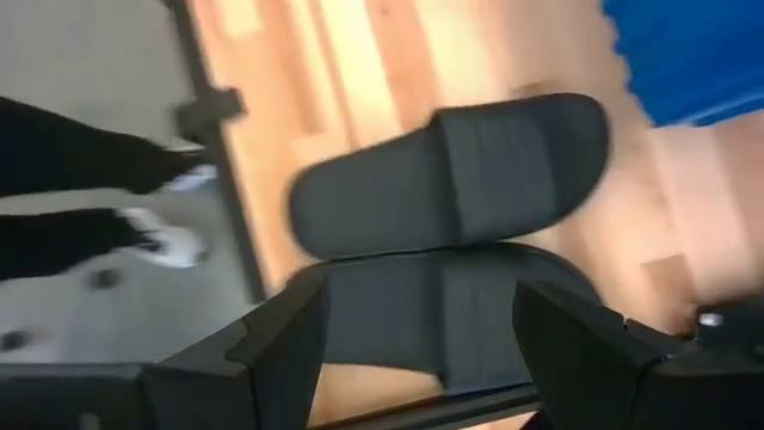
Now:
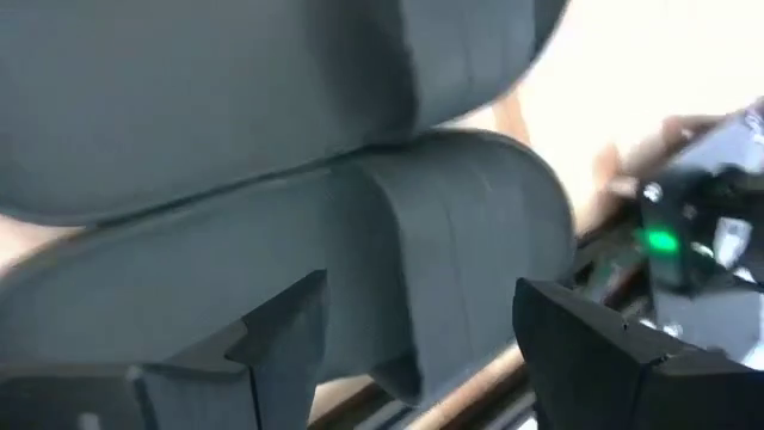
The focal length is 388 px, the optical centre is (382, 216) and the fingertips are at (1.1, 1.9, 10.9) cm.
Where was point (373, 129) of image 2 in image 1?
[447, 238]
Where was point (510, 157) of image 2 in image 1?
[543, 262]
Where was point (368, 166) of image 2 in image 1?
[440, 255]
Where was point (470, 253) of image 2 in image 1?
[490, 310]
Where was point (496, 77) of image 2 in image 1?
[516, 220]
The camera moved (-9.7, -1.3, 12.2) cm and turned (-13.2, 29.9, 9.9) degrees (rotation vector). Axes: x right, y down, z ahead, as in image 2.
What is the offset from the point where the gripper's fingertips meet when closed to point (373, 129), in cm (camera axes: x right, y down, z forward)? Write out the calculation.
Same point in image 1: (447, 238)
Lens distortion: small
Without the rotation = (447, 238) rotated by (13.2, -29.9, -9.9) degrees = (232, 151)
Disparity in x = 232 − 373 = -141 px
Pixels from centre = 232 − 382 = -150 px
Depth = (focal length × move right − pixels from centre × move ahead) ÷ disparity = (388 × (-9.7) − (-150) × 12.2) ÷ (-141) = (-3763.6 − (-1830)) ÷ (-141) = -1933.6 ÷ (-141) = 13.7 cm
Right of the camera = (x − centre x) × depth ÷ focal length = (373 − 382) × 13.7 ÷ 388 = -0.3 cm
Down from the camera = (y − centre y) × depth ÷ focal length = (129 − 216) × 13.7 ÷ 388 = -3.1 cm
From the fingertips = (right, down, depth) − fingertips = (-0.3, -3.1, 13.7) − (1.1, 1.9, 10.9) = (-1.4, -5.0, 2.8) cm
Between the fingers? no
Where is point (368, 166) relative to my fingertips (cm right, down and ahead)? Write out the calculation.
Same point in image 1: (440, 255)
Lens distortion: small
Without the rotation = (440, 255) rotated by (13.2, -29.9, -9.9) degrees = (228, 171)
Disparity in x = 228 − 368 = -140 px
Pixels from centre = 228 − 382 = -154 px
Depth = (focal length × move right − pixels from centre × move ahead) ÷ disparity = (388 × (-9.7) − (-154) × 12.2) ÷ (-140) = (-3763.6 − (-1878.8)) ÷ (-140) = -1884.8 ÷ (-140) = 13.5 cm
Right of the camera = (x − centre x) × depth ÷ focal length = (368 − 382) × 13.5 ÷ 388 = -0.5 cm
Down from the camera = (y − centre y) × depth ÷ focal length = (166 − 216) × 13.5 ÷ 388 = -1.7 cm
From the fingertips = (right, down, depth) − fingertips = (-0.5, -1.7, 13.5) − (1.1, 1.9, 10.9) = (-1.6, -3.6, 2.6) cm
Between the fingers? no
